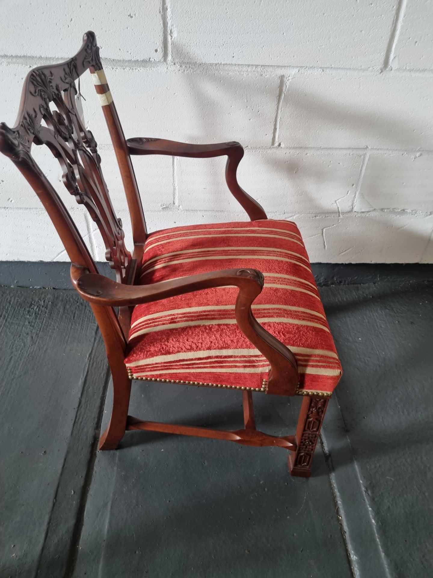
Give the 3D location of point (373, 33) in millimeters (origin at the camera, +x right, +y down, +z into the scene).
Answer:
(463, -753, 1245)

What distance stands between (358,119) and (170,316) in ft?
3.16

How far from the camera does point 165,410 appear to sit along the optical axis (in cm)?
141

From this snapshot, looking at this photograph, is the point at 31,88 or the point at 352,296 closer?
the point at 31,88

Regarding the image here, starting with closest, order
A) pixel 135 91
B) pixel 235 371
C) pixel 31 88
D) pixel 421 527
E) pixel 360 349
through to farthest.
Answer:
pixel 31 88 < pixel 235 371 < pixel 421 527 < pixel 135 91 < pixel 360 349

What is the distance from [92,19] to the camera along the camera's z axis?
1219mm

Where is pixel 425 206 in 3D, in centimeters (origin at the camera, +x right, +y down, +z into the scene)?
(82, -32, 165)

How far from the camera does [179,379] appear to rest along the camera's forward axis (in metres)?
0.99

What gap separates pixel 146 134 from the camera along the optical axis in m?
1.42

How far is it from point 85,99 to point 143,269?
0.63 m

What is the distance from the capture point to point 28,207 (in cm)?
161

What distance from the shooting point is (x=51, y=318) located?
1.71 m

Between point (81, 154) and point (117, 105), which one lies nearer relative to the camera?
point (81, 154)

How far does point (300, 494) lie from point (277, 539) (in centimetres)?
14

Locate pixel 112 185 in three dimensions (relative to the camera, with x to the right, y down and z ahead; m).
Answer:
(-0.38, -0.38, 1.55)

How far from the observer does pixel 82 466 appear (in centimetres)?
125

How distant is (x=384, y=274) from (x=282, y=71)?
3.25 feet

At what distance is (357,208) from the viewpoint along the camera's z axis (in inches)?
64.7

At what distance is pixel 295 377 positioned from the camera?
0.94 meters

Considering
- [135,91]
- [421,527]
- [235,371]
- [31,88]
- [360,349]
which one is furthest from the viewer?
[360,349]

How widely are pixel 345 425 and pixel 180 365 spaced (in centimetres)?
70

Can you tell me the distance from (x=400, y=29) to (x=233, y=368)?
43.6 inches

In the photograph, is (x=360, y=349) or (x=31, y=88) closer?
(x=31, y=88)
